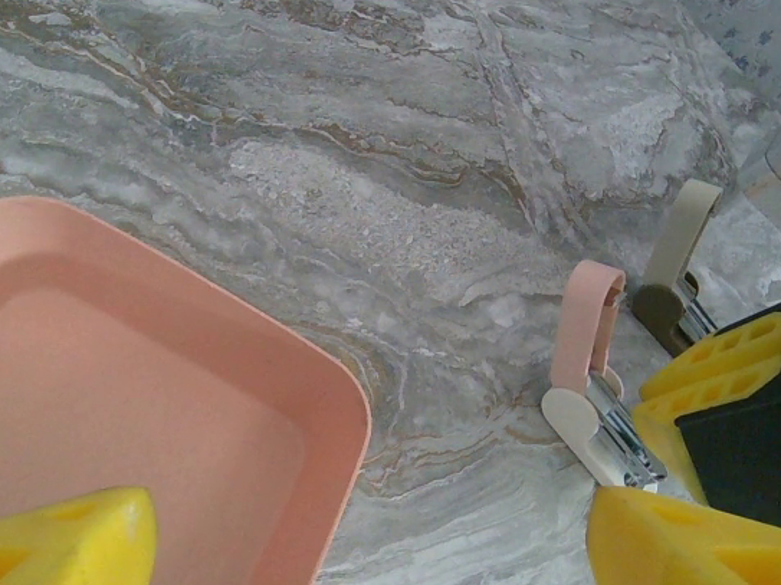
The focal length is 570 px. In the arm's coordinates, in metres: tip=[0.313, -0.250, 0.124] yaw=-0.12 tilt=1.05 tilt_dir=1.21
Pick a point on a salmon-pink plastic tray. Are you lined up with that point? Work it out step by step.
Salmon-pink plastic tray: at (71, 364)
Going straight down, the gripper lands at: (246, 581)
Error right in the picture ≈ -0.066 m
Error up in the picture ≈ 0.063 m
Picture right, in the arm's axes = (cos(yaw), sin(yaw)) = (cos(-0.12), sin(-0.12)) = (0.993, -0.120)
Picture up, in the arm's axes = (-sin(yaw), cos(yaw)) = (0.120, 0.993)
Move = error right * picture right + error up * picture up = -0.066 * (0.993, -0.120) + 0.063 * (0.120, 0.993) = (-0.058, 0.070) m
Goal = tip + move = (0.313, -0.250) + (-0.058, 0.070) = (0.255, -0.180) m
Length of the move = sqrt((-0.058)^2 + 0.070^2) = 0.091 m
Lined up (within 0.02 m)? 0.091 >= 0.02, so no
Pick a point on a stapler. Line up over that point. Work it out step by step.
Stapler: at (581, 406)
Going straight down, the gripper lands at: (246, 581)
Error right in the picture ≈ 0.131 m
Error up in the picture ≈ 0.071 m
Picture right, in the arm's axes = (cos(yaw), sin(yaw)) = (cos(-0.12), sin(-0.12)) = (0.993, -0.120)
Picture up, in the arm's axes = (-sin(yaw), cos(yaw)) = (0.120, 0.993)
Move = error right * picture right + error up * picture up = 0.131 * (0.993, -0.120) + 0.071 * (0.120, 0.993) = (0.139, 0.055) m
Goal = tip + move = (0.313, -0.250) + (0.139, 0.055) = (0.452, -0.195) m
Length of the move = sqrt(0.139^2 + 0.055^2) = 0.149 m
Lined up before the move (within 0.02 m)? 0.149 >= 0.02, so no
